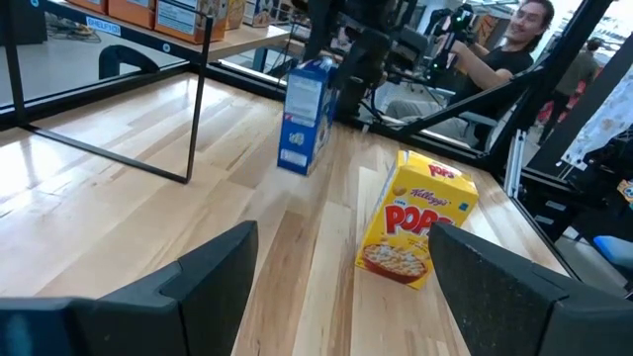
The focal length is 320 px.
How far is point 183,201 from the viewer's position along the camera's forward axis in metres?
0.341

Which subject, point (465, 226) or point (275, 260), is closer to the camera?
point (275, 260)

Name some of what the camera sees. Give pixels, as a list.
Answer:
- person (524, 31)

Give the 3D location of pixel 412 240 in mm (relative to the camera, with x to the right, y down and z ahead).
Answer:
(91, 58, 309)

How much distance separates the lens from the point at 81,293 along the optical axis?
224 mm

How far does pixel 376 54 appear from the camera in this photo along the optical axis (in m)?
0.372

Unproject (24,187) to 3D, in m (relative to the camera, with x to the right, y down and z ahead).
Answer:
(-0.269, 0.006, 0.290)

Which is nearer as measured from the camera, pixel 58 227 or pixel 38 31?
pixel 58 227

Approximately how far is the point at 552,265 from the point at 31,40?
157.66 inches

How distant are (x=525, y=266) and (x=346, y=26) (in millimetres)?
362

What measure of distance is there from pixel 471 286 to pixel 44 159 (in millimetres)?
410

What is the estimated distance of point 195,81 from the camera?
0.682 m

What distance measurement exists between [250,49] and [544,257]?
0.522 metres

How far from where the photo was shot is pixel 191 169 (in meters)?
0.362

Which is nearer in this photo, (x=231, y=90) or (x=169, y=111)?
(x=169, y=111)

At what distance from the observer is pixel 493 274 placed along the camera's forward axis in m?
0.073

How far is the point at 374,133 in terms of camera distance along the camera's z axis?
74.1 centimetres

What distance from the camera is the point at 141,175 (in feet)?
1.166
